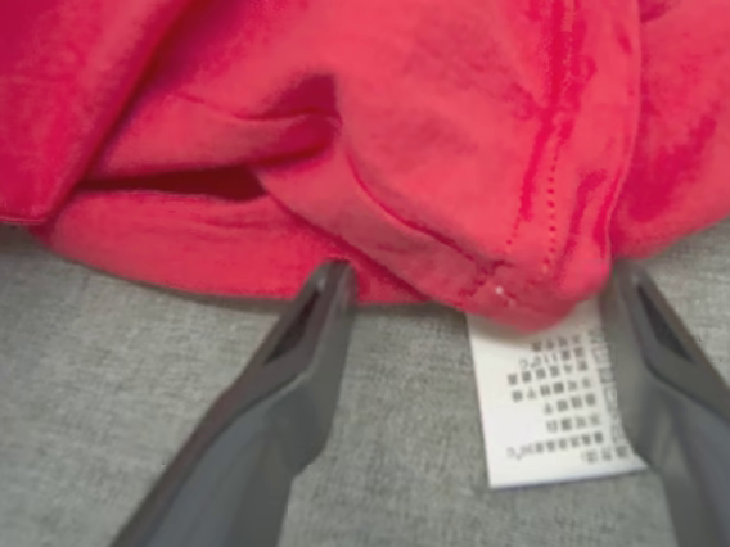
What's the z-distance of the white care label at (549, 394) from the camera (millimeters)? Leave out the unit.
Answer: 98
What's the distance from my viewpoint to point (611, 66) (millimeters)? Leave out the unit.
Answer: 98
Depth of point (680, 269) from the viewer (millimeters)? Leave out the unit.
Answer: 104
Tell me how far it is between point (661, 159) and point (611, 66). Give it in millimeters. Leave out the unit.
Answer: 18
